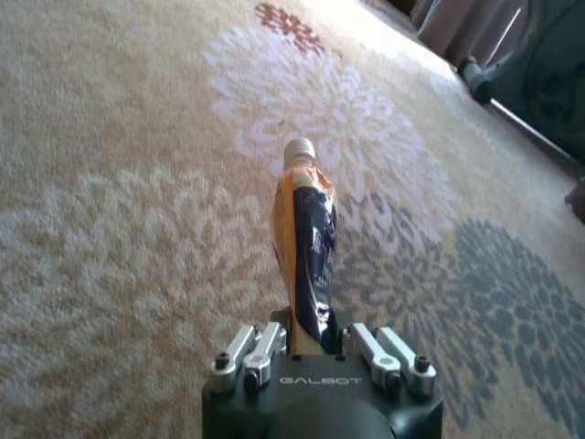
In the depth comparison of pixel (x=160, y=415) and pixel (x=409, y=320), the closer one is pixel (x=160, y=415).
Comparing pixel (x=338, y=54) and pixel (x=124, y=165), the more distant object is pixel (x=338, y=54).
Looking through the camera, pixel (x=350, y=113) is about 66.5 cm away.
The camera sees pixel (x=375, y=60) at a depth of 101.4 cm.
The camera is separated from pixel (x=543, y=245) by 69.9 cm.
The estimated distance from pixel (x=543, y=245) to pixel (x=124, y=165) is 86.4 cm.
